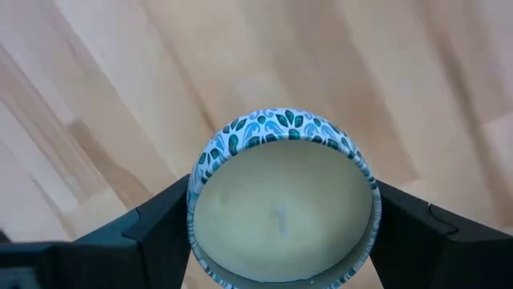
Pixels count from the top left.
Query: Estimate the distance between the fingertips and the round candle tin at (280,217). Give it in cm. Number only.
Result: 2.4
